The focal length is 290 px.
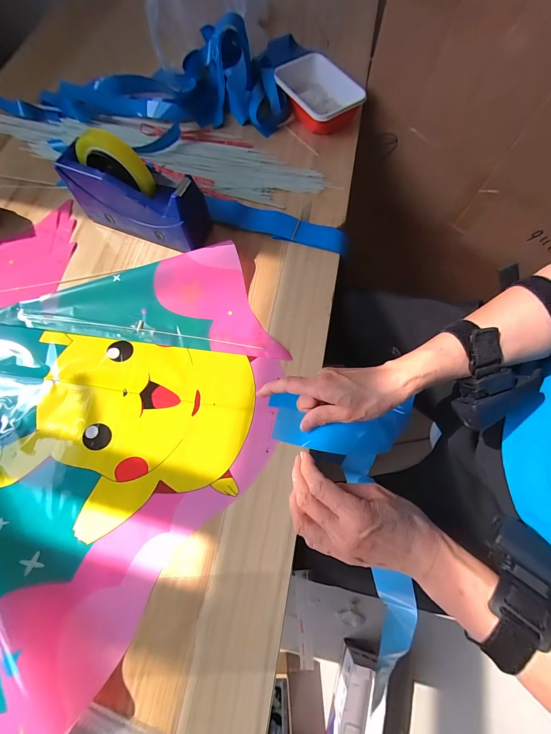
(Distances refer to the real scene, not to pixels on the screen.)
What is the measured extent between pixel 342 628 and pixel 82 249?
1.009 metres

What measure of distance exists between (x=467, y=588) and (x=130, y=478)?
0.357m

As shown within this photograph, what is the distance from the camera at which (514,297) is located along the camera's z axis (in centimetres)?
27.6

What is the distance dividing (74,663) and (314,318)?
480mm

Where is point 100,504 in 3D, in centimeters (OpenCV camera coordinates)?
(-21.1, 16.6, 35.5)

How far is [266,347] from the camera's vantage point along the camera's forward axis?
1.380 ft

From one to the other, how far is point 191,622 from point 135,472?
0.175 m

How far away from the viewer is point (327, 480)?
0.861ft

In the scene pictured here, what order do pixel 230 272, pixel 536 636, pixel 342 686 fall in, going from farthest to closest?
pixel 342 686
pixel 230 272
pixel 536 636

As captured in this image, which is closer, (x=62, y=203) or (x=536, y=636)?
(x=536, y=636)

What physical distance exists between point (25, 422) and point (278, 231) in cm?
45.5

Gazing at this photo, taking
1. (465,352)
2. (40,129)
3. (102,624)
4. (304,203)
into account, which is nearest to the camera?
(465,352)

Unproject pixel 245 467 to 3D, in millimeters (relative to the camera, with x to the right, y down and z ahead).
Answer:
(-38, 126, 368)

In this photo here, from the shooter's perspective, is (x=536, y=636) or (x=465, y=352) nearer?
(x=536, y=636)

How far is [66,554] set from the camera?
1.103ft

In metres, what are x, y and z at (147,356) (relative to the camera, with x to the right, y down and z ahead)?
(-0.181, -0.016, 0.415)

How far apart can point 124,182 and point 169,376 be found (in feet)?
0.935

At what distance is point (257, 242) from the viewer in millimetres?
486

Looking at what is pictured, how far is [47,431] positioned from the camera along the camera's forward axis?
0.383m

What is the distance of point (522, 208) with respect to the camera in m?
0.536

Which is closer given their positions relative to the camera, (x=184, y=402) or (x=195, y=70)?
(x=184, y=402)

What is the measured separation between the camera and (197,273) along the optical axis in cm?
44.3

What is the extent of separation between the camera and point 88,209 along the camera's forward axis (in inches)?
18.52
